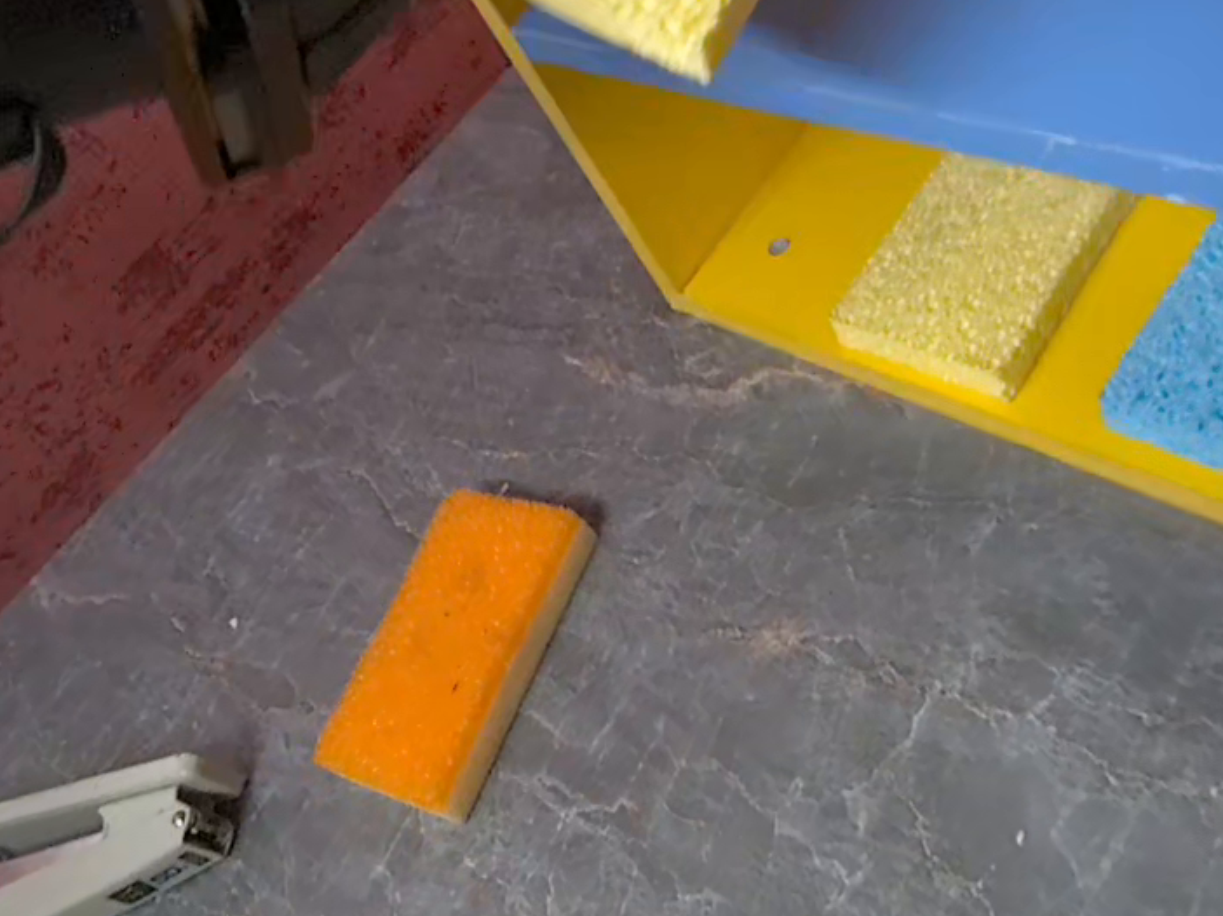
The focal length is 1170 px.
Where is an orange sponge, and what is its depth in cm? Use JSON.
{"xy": [457, 648], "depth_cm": 44.0}
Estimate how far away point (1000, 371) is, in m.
0.392
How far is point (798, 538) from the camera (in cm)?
42.6
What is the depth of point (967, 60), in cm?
29.7
